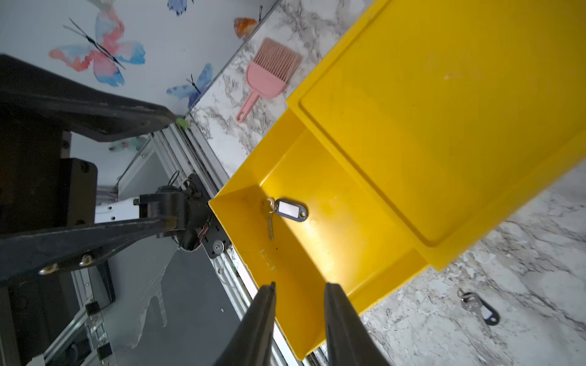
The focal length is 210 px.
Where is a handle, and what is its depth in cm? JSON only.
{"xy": [243, 113], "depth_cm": 49.5}
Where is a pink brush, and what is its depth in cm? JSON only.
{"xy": [273, 65], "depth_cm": 47.7}
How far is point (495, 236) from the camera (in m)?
0.309
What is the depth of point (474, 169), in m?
0.145
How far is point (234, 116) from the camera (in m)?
0.506
